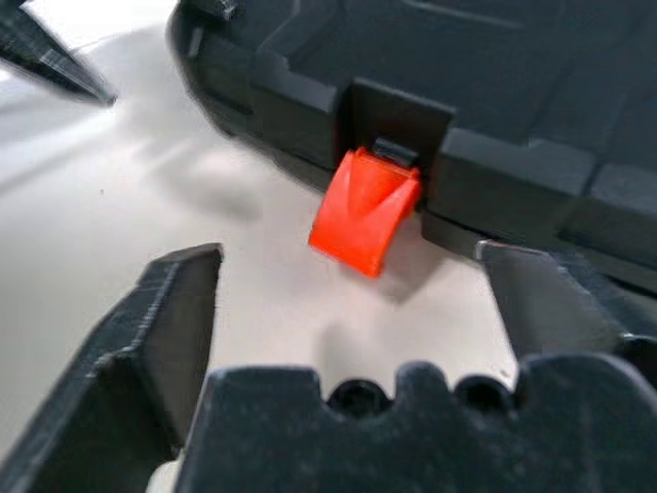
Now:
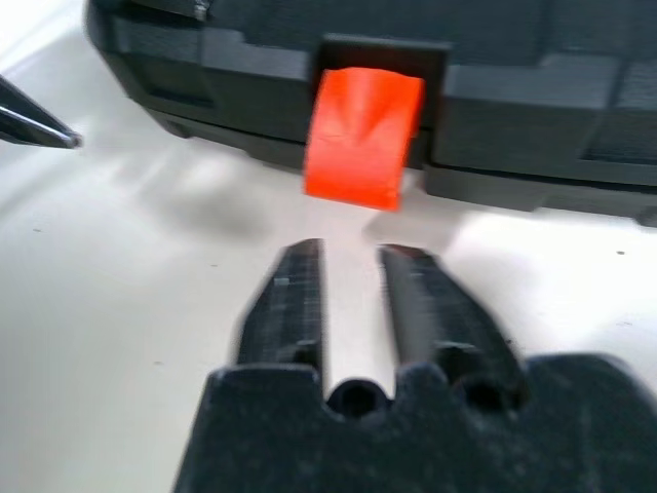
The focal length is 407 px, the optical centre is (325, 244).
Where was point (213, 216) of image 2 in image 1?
[219, 199]
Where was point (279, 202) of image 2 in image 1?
[282, 198]
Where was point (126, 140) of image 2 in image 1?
[161, 120]
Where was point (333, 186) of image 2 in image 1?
moved
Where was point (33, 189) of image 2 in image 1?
[69, 147]
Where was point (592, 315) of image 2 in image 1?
hidden
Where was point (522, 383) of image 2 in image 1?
on the gripper
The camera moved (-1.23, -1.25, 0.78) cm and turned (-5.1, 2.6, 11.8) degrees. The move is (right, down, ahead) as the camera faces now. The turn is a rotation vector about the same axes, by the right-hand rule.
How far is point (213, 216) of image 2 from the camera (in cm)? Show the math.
Same point in image 1: (219, 199)
Lens distortion: small
Without the rotation = (219, 199) rotated by (5.1, -2.6, -11.8) degrees = (187, 187)
Parallax in y = 187 - 216 = -29 px
Pixels from centre = 187 - 244 = -57 px
Depth = (focal length * move down - pixels from centre * move ahead) / parallax = (407 * (-1.25) - (-57) * 0.78) / (-29) = (-508.75 - (-44.46)) / (-29) = -464.29 / (-29) = 16.0 cm
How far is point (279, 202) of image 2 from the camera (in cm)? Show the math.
Same point in image 1: (282, 198)
Lens distortion: small
Without the rotation = (282, 198) rotated by (5.1, -2.6, -11.8) degrees = (250, 173)
Parallax in x = 250 - 279 = -29 px
Pixels from centre = 250 - 325 = -75 px
Depth = (focal length * move right - pixels from centre * move ahead) / parallax = (407 * (-1.23) - (-75) * 0.78) / (-29) = (-500.61 - (-58.5)) / (-29) = -442.11 / (-29) = 15.2 cm
